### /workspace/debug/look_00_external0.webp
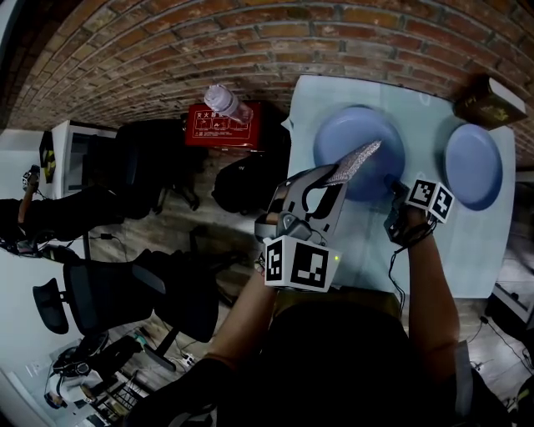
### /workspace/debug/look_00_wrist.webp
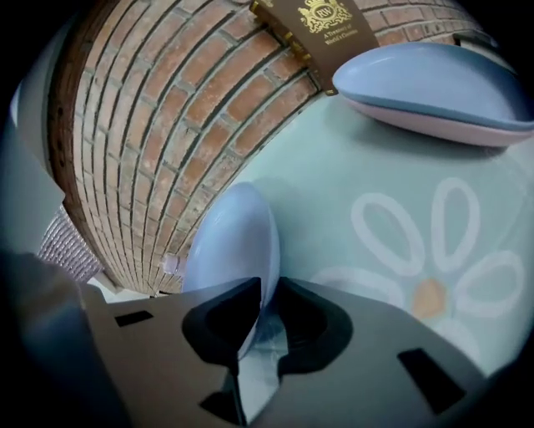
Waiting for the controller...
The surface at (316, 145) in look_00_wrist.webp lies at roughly 15.5 centimetres from the camera.
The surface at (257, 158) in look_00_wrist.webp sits 26.2 centimetres from the camera.
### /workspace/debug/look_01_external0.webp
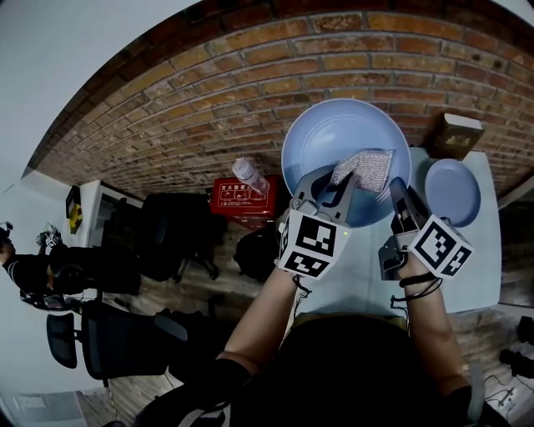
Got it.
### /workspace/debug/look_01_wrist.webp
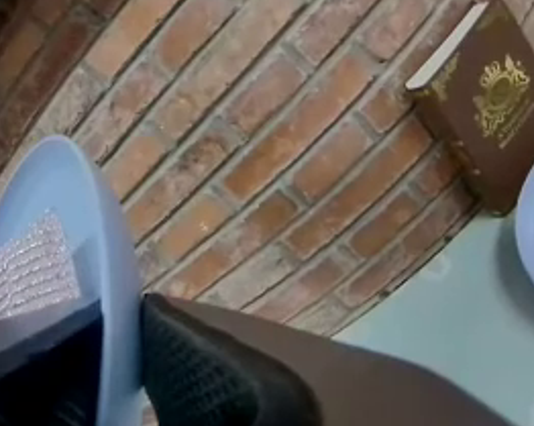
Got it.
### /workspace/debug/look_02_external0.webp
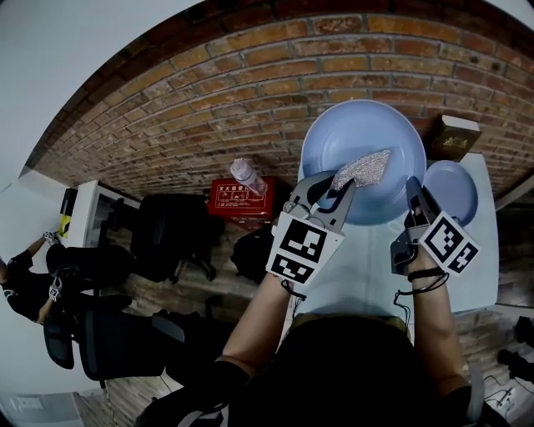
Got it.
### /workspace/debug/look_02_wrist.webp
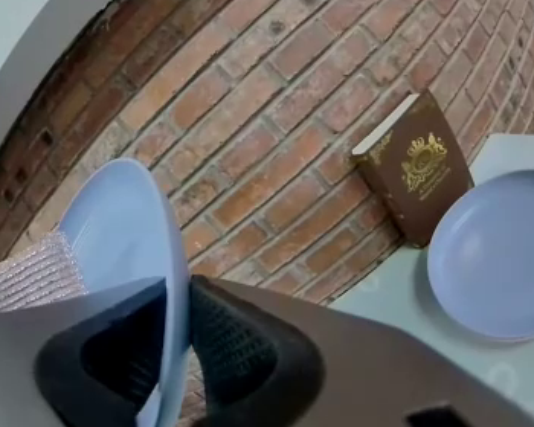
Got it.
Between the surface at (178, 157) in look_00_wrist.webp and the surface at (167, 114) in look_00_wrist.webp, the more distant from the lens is the surface at (178, 157) in look_00_wrist.webp.
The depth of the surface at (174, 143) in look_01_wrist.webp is 35.4 centimetres.
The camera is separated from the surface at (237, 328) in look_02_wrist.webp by 8.8 centimetres.
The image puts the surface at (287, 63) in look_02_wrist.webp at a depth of 32.2 centimetres.
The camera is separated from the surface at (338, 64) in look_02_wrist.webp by 33.6 centimetres.
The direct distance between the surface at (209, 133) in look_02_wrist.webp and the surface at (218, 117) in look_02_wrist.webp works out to 3.0 centimetres.
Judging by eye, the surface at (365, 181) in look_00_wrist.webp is 9.5 centimetres from the camera.
